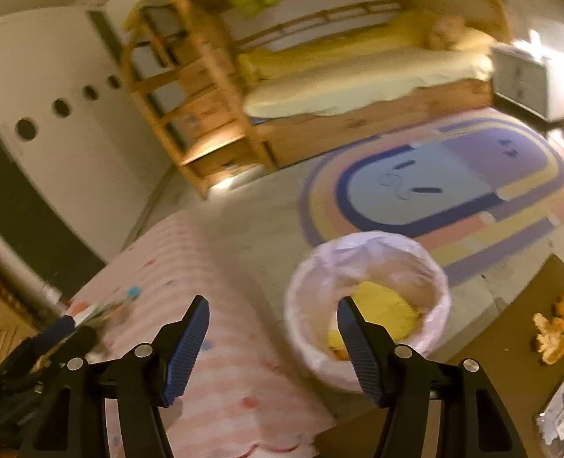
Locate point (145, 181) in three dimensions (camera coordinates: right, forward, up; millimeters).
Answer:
(-1121, 1816, 402)

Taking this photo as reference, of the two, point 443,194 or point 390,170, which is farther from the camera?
point 390,170

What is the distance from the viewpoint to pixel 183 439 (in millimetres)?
159

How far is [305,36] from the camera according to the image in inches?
75.19

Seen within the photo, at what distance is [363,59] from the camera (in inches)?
54.18

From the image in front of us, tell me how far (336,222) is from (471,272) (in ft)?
1.652

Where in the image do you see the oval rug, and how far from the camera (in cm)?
(444, 190), 78.0 cm

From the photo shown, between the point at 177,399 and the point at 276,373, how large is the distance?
0.451 feet

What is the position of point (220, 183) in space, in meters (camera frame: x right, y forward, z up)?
(-0.394, 1.552, 0.295)

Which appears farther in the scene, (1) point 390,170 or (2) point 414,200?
(1) point 390,170

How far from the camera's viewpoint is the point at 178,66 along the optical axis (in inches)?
64.92

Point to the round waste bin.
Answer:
(367,308)

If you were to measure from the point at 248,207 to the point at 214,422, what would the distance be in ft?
3.547

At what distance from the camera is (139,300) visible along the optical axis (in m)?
0.336

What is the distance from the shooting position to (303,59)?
1732mm

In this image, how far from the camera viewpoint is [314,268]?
1.492ft

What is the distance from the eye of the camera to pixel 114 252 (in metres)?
1.329

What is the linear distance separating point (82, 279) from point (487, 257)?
1775mm

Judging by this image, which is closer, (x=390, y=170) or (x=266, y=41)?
(x=390, y=170)
